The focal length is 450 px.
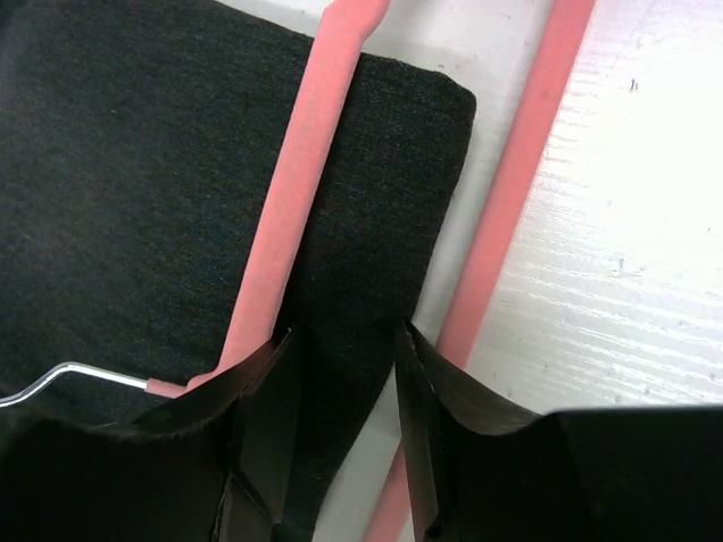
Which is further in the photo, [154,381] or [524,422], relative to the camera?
[154,381]

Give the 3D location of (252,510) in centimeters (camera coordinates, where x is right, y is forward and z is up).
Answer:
(-2.0, 8.2, -4.4)

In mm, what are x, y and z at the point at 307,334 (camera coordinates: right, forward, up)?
(-17, 141, -20)

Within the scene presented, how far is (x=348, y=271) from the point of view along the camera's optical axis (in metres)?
0.14

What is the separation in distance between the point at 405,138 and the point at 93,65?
0.403 ft

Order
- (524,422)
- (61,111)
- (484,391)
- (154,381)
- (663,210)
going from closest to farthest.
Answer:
(524,422)
(484,391)
(663,210)
(154,381)
(61,111)

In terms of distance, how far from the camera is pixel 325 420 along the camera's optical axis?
0.469ft

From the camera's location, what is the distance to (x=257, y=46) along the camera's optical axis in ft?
0.46

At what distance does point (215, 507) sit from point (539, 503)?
4.8 cm

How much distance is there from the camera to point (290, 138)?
13.4cm

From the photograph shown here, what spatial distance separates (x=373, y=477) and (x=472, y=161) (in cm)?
11.5

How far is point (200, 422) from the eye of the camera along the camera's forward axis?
2.48 inches

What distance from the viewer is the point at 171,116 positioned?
0.15 metres

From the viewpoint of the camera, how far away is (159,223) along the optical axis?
0.15 metres

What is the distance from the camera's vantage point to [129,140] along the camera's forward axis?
0.16 m

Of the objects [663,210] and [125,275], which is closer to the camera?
[663,210]

